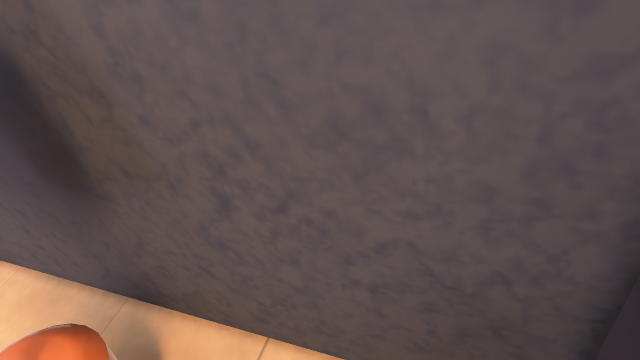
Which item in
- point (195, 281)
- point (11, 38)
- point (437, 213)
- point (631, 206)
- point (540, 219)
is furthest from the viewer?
point (195, 281)

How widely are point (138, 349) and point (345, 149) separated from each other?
1.16 meters

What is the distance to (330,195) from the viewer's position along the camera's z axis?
33.12 inches

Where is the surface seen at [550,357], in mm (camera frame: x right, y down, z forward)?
(497, 383, 942)

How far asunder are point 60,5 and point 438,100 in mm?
661

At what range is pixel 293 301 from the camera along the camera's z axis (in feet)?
3.91

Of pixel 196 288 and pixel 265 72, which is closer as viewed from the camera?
pixel 265 72

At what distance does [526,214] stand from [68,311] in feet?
5.40

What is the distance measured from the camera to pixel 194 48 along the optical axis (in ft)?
2.35

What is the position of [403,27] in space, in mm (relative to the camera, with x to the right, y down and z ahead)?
(108, -198, 567)

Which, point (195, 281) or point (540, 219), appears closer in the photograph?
point (540, 219)

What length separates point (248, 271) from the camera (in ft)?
3.83

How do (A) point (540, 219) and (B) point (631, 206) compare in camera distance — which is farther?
(A) point (540, 219)

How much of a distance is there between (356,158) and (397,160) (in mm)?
72

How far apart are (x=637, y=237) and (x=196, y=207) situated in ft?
2.83

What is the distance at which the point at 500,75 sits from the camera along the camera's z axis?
1.851 feet

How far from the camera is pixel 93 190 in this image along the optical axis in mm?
1171

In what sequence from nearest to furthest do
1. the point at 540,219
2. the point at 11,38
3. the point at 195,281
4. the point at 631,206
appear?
the point at 631,206, the point at 540,219, the point at 11,38, the point at 195,281

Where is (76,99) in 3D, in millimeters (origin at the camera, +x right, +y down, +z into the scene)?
(-515, -170, 924)

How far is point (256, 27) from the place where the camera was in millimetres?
646

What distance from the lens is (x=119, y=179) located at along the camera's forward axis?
42.65 inches

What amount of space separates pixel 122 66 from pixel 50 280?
1.36 m

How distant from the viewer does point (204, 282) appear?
1314mm
